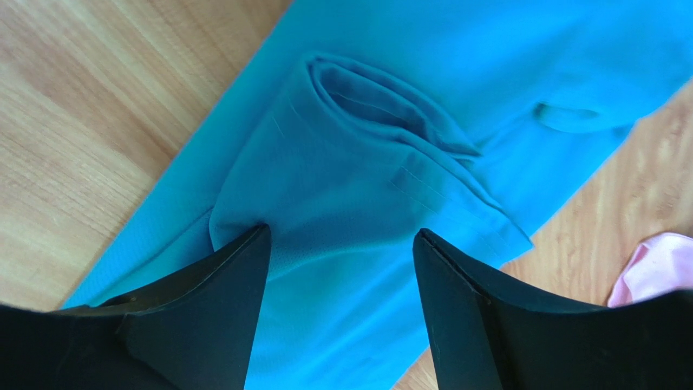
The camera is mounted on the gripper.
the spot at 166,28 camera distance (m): 0.11
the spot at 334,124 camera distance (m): 0.14
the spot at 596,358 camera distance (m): 0.05
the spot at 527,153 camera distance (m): 0.20
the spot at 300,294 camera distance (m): 0.18
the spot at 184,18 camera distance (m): 0.11
